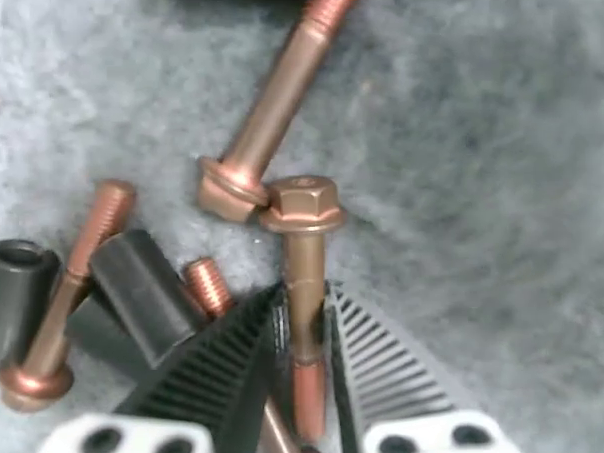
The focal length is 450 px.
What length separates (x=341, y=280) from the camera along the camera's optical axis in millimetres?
115

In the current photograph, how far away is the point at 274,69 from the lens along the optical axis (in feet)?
0.339

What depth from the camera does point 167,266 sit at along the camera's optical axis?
0.113 metres

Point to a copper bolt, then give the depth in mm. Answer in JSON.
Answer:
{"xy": [304, 249], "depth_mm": 107}

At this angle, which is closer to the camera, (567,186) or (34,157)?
(567,186)

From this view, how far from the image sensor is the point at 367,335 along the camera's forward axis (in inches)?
3.97

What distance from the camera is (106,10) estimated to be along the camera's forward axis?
0.109m

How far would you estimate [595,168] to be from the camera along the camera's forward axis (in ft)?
0.321

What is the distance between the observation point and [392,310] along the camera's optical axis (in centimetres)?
11.4

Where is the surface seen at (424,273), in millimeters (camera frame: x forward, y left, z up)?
(109, -30, -11)

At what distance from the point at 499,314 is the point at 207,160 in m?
0.081

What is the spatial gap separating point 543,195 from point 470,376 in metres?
0.049

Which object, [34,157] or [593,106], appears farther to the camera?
[34,157]

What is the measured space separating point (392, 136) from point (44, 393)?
0.368ft

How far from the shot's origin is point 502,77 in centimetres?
9.7

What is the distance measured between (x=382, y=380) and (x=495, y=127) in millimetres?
60

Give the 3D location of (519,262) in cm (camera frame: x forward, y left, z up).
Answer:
(10.6, -5.1, -0.9)
